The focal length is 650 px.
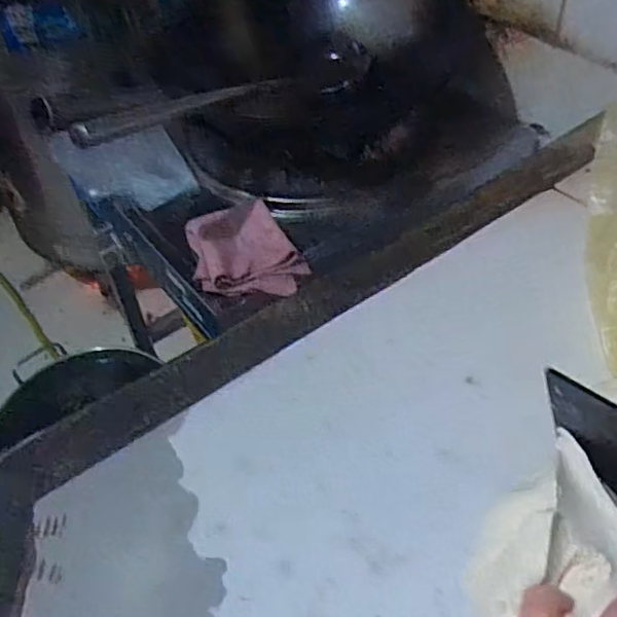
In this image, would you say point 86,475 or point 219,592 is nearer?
point 219,592

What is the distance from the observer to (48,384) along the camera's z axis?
1.003 metres

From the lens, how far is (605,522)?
1.090 ft

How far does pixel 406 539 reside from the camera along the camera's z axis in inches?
15.57

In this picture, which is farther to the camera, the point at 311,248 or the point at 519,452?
the point at 311,248

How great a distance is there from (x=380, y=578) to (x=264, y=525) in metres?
0.077

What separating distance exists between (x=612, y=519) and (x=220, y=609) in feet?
0.717

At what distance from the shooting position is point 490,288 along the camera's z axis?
534 mm

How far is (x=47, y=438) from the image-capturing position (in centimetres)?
45.1

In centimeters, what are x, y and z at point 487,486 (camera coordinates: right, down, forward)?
(11.2, 11.2, 40.8)

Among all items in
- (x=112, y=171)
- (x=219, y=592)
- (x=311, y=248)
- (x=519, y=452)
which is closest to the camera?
(x=219, y=592)

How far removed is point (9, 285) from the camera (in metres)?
1.504

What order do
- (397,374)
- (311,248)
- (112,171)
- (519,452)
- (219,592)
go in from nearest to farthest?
1. (219,592)
2. (519,452)
3. (397,374)
4. (311,248)
5. (112,171)

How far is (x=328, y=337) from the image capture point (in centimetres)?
50.2

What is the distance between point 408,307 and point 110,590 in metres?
0.291

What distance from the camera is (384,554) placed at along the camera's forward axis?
392 millimetres

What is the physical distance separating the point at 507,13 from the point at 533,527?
0.741m

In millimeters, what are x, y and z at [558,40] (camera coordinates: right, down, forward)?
(317, -339, 828)

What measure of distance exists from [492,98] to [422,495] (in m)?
0.662

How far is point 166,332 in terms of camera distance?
3.981 ft

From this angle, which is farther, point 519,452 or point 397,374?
point 397,374

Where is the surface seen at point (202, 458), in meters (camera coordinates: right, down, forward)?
(-0.071, 0.100, 0.437)

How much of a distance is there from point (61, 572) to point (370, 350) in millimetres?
253
